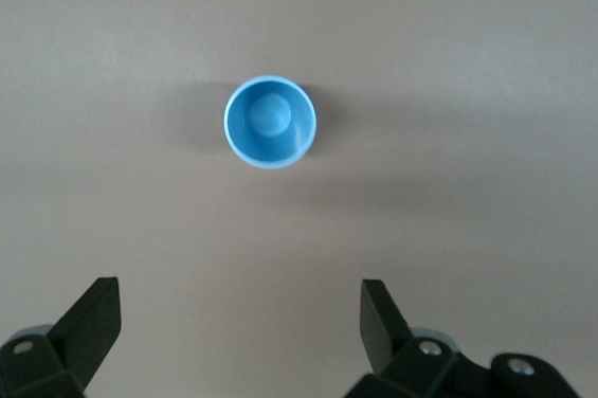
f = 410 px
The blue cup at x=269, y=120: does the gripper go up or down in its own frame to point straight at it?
up
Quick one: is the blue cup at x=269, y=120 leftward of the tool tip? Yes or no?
No
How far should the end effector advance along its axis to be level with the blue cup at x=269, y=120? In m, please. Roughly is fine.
0.29
